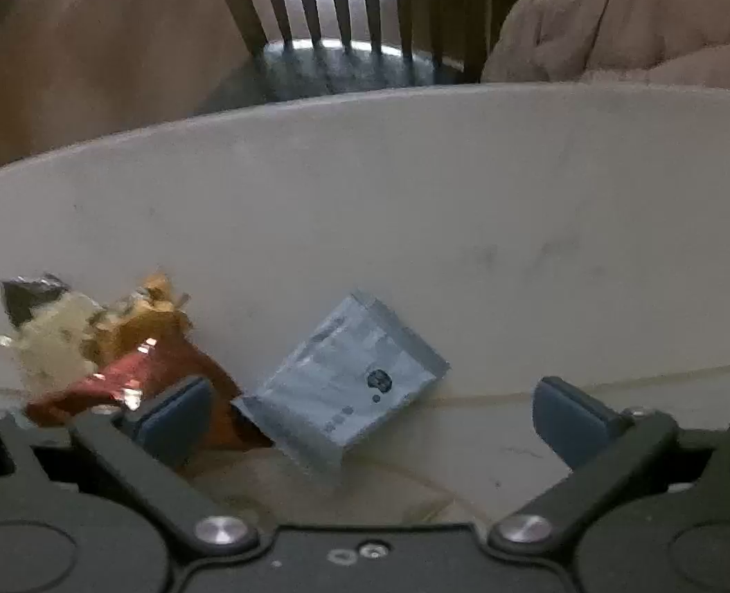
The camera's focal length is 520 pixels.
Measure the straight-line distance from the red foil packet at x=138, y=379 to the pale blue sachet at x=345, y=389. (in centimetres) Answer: About 8.7 centimetres, straight-line.
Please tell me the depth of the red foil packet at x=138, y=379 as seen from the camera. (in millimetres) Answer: 194 millimetres, roughly.
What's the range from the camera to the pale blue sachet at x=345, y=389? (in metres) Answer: Estimated at 0.215 metres.
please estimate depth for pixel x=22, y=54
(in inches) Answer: That's 64.7 inches.
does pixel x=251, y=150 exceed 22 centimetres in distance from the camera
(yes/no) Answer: yes
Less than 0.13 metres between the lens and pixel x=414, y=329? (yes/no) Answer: no
